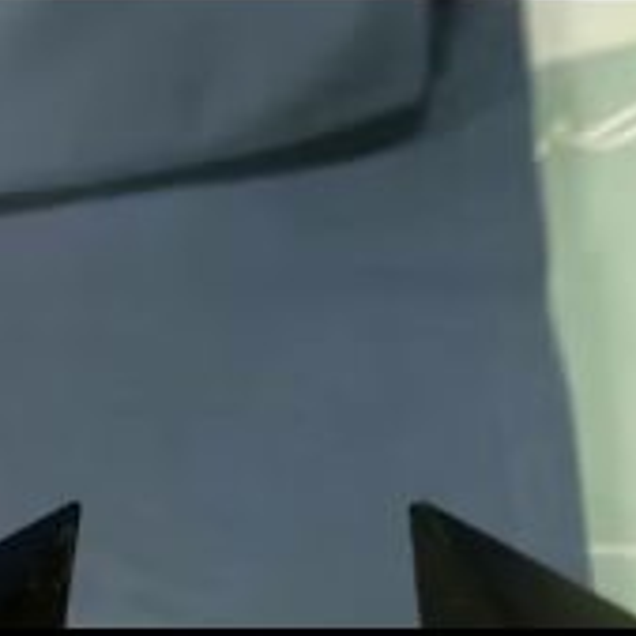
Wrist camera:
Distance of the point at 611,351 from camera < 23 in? yes
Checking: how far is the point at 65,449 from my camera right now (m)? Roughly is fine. Around 0.34 m.
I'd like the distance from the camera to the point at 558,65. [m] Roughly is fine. Maybe 0.23 m.
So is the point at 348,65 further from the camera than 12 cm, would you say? yes
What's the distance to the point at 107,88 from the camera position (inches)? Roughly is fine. 11 in from the camera.
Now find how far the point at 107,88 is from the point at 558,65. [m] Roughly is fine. I get 0.15 m.
